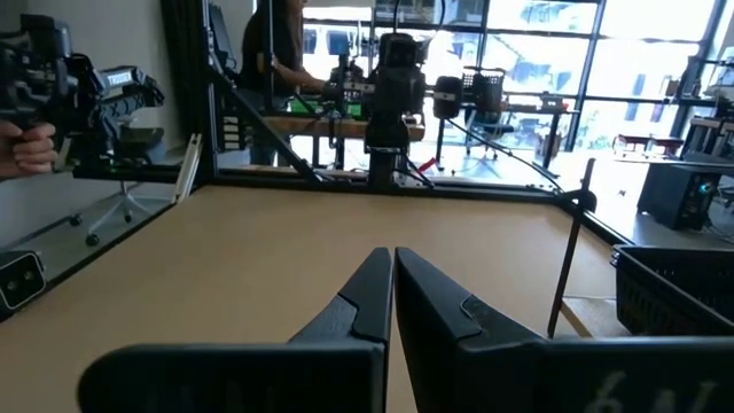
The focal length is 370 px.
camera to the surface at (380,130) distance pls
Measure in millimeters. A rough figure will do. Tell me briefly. The camera is 713 mm from the surface at (380,130).
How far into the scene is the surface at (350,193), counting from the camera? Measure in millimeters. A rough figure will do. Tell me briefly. Approximately 738 mm.
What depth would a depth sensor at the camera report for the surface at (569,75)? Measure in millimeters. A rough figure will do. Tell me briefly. Its depth is about 3486 mm.
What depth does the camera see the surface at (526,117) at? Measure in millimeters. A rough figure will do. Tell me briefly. Depth: 3454 mm.
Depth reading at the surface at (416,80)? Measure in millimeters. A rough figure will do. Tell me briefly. That's 522 mm.
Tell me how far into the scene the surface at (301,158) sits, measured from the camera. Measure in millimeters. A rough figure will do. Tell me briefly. Maybe 719 mm.
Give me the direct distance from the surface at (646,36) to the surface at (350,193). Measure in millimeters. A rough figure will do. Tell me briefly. I get 3943 mm.
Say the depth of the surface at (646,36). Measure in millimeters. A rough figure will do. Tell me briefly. I'd estimate 3332 mm.
